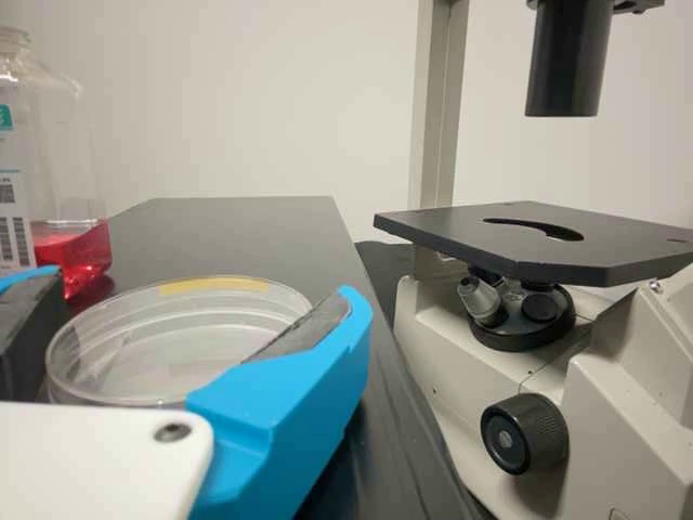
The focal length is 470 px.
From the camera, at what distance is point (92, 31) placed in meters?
0.849

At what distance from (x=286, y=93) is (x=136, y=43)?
0.276 meters

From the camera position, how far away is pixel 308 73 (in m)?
0.874

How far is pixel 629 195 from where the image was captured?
0.894 meters

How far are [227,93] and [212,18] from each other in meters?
0.126

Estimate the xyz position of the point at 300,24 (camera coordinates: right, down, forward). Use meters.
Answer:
(-0.084, -0.421, 0.852)

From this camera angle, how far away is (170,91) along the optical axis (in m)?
0.880

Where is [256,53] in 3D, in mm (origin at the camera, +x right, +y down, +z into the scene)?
(-166, -374, 864)

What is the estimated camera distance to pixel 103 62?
864mm

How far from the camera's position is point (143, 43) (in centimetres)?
85.6

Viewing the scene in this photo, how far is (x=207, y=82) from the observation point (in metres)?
0.876

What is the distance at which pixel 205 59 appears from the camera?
2.836 ft

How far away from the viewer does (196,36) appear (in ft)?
2.802

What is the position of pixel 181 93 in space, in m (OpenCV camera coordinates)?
(-0.307, -0.306, 0.880)

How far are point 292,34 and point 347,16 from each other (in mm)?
102

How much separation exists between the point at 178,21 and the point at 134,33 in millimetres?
81
